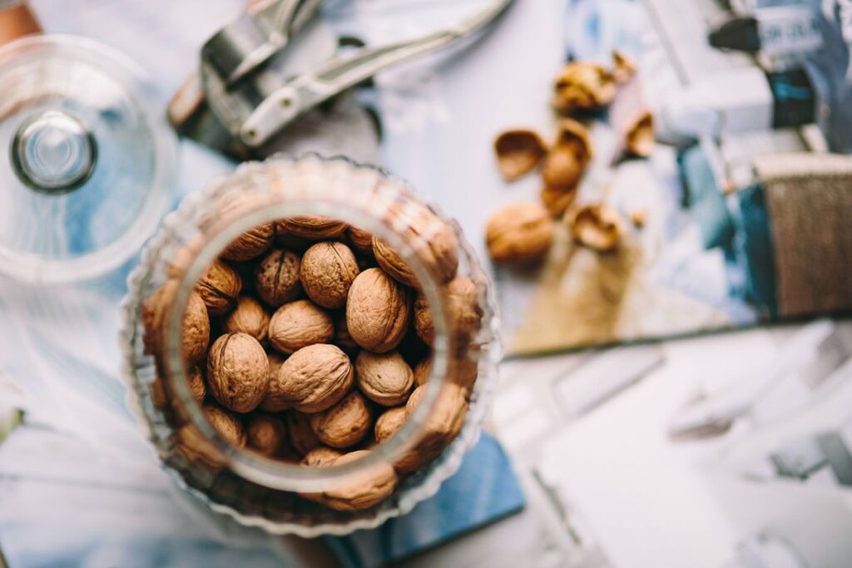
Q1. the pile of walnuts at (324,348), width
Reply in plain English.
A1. Roughly 140 mm.

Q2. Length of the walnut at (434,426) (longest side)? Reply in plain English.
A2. Roughly 41 mm.

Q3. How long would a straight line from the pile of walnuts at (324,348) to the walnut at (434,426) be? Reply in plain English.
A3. I'd say 60 mm.

